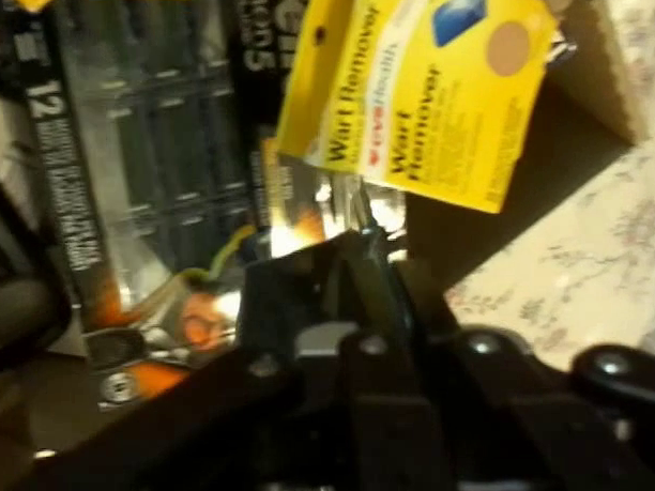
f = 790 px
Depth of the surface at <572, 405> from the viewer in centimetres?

10.9 cm.

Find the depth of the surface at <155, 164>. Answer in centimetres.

26.4 cm.

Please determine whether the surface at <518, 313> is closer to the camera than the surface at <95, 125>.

No.

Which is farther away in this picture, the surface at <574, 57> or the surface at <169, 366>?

The surface at <574, 57>.

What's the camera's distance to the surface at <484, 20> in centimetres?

26.6 cm.

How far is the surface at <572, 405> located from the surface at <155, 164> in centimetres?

18.7 cm.

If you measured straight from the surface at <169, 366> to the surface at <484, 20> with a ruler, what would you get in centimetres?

16.7 cm.

